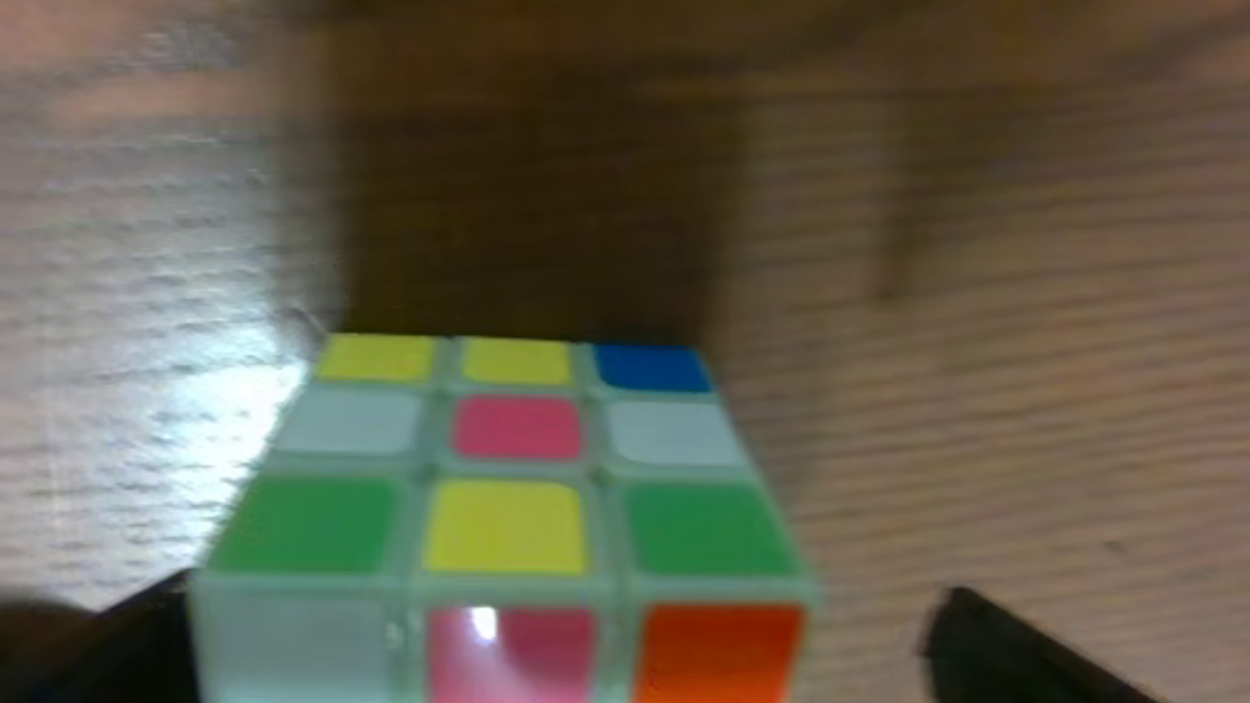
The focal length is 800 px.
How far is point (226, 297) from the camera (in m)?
0.114
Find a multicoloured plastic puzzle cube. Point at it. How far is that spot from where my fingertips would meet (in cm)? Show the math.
Where the fingertips would meet: pixel (569, 643), depth ~ 9.5 cm
Multicoloured plastic puzzle cube: pixel (506, 591), depth ~ 6.8 cm
Forward = object depth - fingertip depth = 6.8 - 9.5 = -2.7 cm
Right of the fingertips ~ -0.5 cm
Down from the fingertips ~ -1.4 cm
Total distance = sqrt(forward**2 + right**2 + down**2) = sqrt((-2.7)**2 + (-0.5)**2 + (-1.4)**2) = 3.1 cm
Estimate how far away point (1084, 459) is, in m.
0.135
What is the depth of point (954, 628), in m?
0.088
